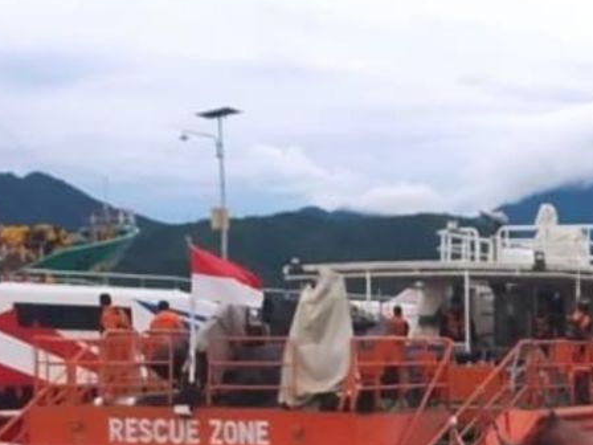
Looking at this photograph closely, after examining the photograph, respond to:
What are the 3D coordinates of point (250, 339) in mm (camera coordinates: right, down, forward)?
(-526, 1352, 17786)

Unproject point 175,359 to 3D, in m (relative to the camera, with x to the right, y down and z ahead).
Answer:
(-1.44, 1.63, 18.31)

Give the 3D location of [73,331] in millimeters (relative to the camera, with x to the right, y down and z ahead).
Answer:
(-4343, 2131, 30093)

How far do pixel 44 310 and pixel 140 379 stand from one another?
11643mm

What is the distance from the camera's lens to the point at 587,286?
81.5ft

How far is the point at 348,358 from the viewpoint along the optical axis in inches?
662

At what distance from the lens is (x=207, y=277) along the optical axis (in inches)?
728

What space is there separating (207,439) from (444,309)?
8573 millimetres

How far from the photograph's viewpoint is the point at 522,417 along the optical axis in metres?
18.6

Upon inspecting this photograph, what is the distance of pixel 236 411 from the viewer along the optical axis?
16927mm

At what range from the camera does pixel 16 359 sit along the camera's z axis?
29.6 m

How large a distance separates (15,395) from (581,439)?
1342 centimetres

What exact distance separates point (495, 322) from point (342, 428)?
9067mm

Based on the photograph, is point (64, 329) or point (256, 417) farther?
point (64, 329)

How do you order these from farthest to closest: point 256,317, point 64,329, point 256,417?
point 64,329 > point 256,317 > point 256,417

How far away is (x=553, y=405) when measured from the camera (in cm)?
2003

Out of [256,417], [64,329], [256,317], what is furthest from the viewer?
[64,329]

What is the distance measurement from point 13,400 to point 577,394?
499 inches

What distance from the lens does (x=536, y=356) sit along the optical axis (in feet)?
65.4

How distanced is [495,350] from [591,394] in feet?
9.67

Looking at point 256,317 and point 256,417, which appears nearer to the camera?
point 256,417

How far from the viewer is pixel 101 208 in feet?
138
